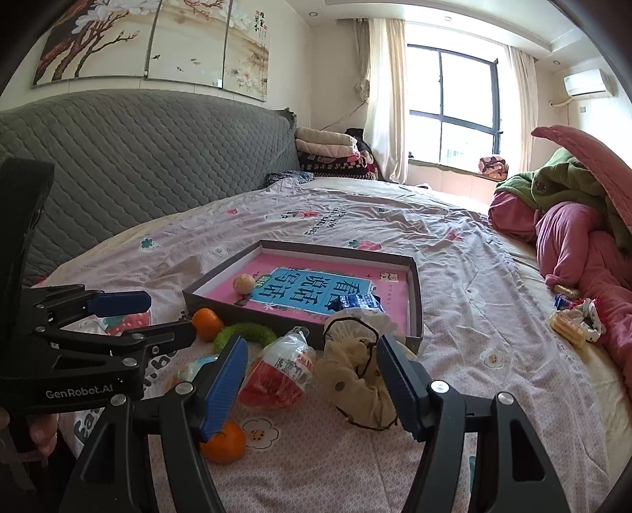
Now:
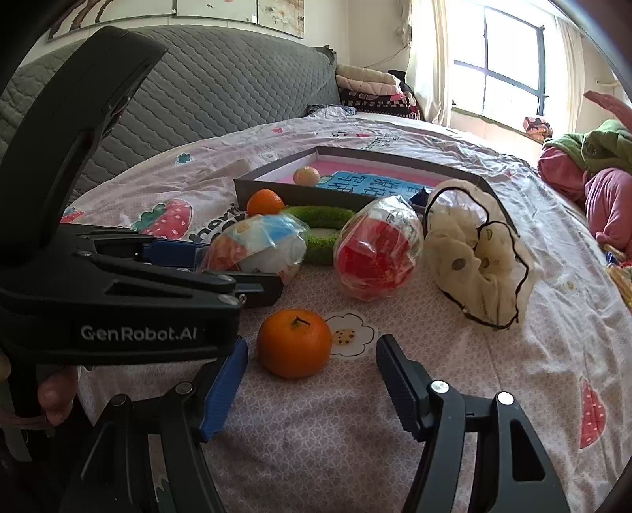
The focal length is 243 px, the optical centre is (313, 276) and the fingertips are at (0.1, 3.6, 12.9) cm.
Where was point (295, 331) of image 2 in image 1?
[218, 436]
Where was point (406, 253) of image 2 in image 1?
[293, 385]
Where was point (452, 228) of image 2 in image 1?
[339, 354]
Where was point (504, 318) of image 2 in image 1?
[385, 421]
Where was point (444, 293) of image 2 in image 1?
[333, 404]
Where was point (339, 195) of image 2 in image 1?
[263, 314]
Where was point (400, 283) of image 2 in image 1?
[293, 404]
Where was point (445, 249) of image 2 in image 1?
[331, 373]
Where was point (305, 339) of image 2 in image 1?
[224, 443]
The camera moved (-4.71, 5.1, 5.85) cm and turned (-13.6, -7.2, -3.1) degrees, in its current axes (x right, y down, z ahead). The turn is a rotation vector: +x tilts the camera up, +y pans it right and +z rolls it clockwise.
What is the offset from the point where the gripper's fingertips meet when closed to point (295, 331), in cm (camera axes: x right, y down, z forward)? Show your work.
Same point in image 1: (218, 436)
Lens distortion: too large to triangulate
Depth by eye ~ 11.2 cm
Right of the camera = (x - centre x) * depth / focal length = (295 - 313) * 11.2 / 243 = -0.8 cm
Down from the camera = (y - centre y) * depth / focal length = (331 - 276) * 11.2 / 243 = 2.5 cm
From the fingertips = (right, down, depth) - fingertips = (-0.8, 2.5, 11.2) - (0.1, 3.6, 12.9) = (-0.9, -1.1, -1.7) cm
Would the fingertips close on that exact spot? maybe
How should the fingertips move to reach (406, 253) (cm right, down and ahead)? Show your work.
Same point in image 1: (293, 385)
Lens distortion: too large to triangulate
Depth by eye ~ 12.3 cm
Right of the camera ~ 4.9 cm
Down from the camera ~ -1.2 cm
From the fingertips = (right, down, depth) - fingertips = (4.9, -1.2, 12.3) - (0.1, 3.6, 12.9) = (4.8, -4.8, -0.6) cm
Would the fingertips close on that exact spot? no
